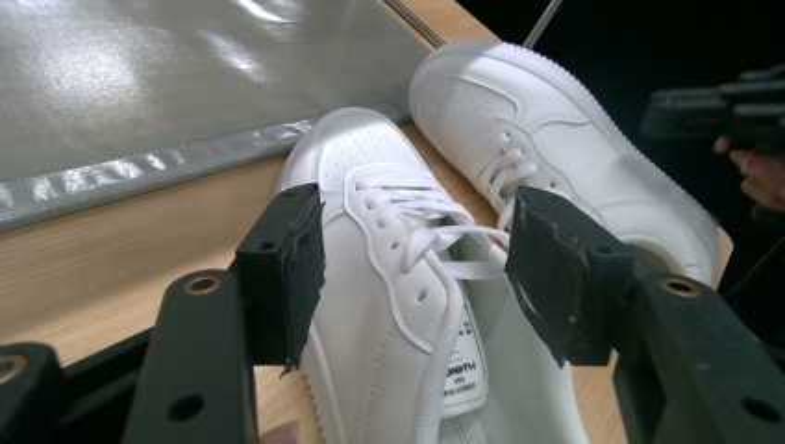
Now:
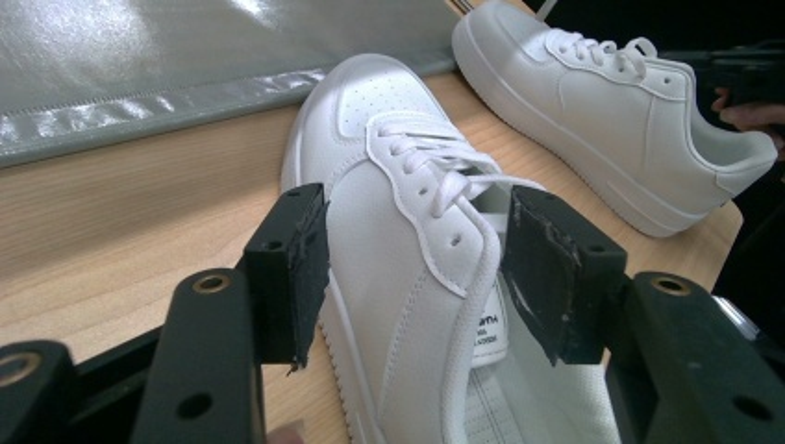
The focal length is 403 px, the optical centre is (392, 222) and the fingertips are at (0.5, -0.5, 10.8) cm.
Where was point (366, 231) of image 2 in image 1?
[343, 284]
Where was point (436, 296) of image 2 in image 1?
[404, 351]
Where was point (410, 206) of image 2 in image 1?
[381, 260]
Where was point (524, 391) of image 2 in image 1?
[506, 435]
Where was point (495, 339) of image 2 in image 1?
[474, 386]
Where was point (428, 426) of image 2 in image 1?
out of view
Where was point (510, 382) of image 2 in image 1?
[492, 427]
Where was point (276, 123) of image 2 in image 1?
[263, 174]
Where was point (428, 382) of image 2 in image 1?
[399, 438]
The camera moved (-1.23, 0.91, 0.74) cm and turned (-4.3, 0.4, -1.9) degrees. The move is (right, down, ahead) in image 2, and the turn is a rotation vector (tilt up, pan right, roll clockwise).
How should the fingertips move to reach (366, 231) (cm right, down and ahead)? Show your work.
In image 1: (343, 284)
Lens distortion: small
With the camera's turn undone = (343, 284) rotated by (4.3, -0.4, 1.9) degrees = (339, 252)
Shift in x = 339 - 366 = -27 px
Pixels from centre = 339 - 392 = -53 px
Depth = (focal length × move right - pixels from centre × move ahead) / shift = (403 × (-1.23) - (-53) × 0.74) / (-27) = (-495.69 - (-39.22)) / (-27) = -456.47 / (-27) = 16.9 cm
Right of the camera = (x - centre x) × depth / focal length = (366 - 392) × 16.9 / 403 = -1.1 cm
Down from the camera = (y - centre y) × depth / focal length = (231 - 222) × 16.9 / 403 = 0.4 cm
From the fingertips = (right, down, depth) - fingertips = (-1.1, 0.4, 16.9) - (0.5, -0.5, 10.8) = (-1.6, 0.9, 6.1) cm
Would the fingertips close on that exact spot? no
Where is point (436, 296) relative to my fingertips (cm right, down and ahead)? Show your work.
In image 1: (404, 351)
Lens distortion: small
With the camera's turn undone = (404, 351) rotated by (4.3, -0.4, 1.9) degrees = (397, 319)
Shift in x = 397 - 436 = -39 px
Pixels from centre = 397 - 392 = 5 px
Depth = (focal length × move right - pixels from centre × move ahead) / shift = (403 × (-1.23) - 5 × 0.74) / (-39) = (-495.69 - 3.7) / (-39) = -499.39 / (-39) = 12.8 cm
Right of the camera = (x - centre x) × depth / focal length = (436 - 392) × 12.8 / 403 = 1.4 cm
Down from the camera = (y - centre y) × depth / focal length = (296 - 222) × 12.8 / 403 = 2.4 cm
From the fingertips = (right, down, depth) - fingertips = (1.4, 2.4, 12.8) - (0.5, -0.5, 10.8) = (0.9, 2.9, 2.0) cm
Would the fingertips close on that exact spot? no
